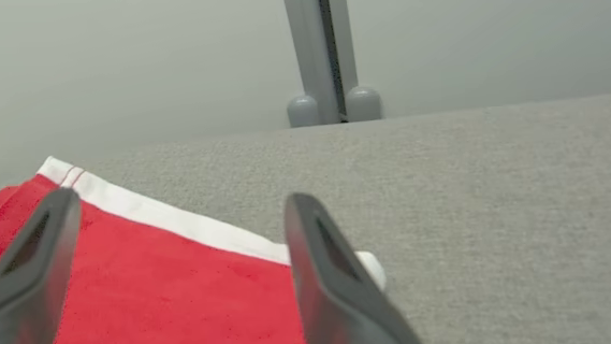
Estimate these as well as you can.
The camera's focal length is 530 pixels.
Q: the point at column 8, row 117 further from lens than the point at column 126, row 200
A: Yep
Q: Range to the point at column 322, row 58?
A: The depth of the point at column 322, row 58 is 0.631 m.
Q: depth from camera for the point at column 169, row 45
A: The depth of the point at column 169, row 45 is 0.632 m.
